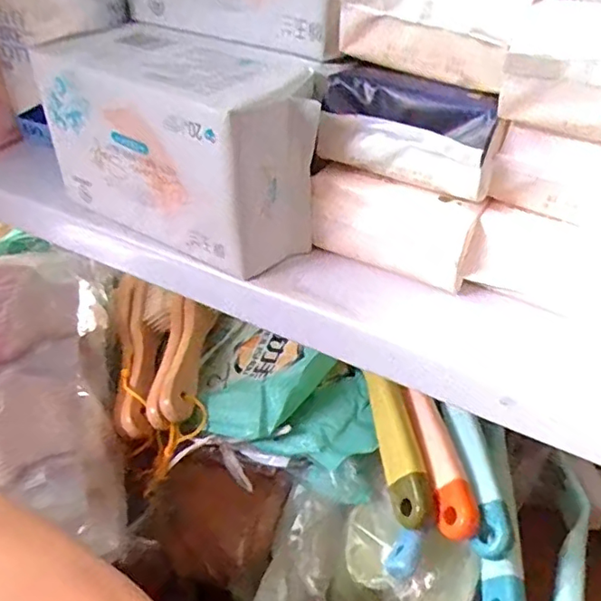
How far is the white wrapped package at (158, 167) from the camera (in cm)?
33.6
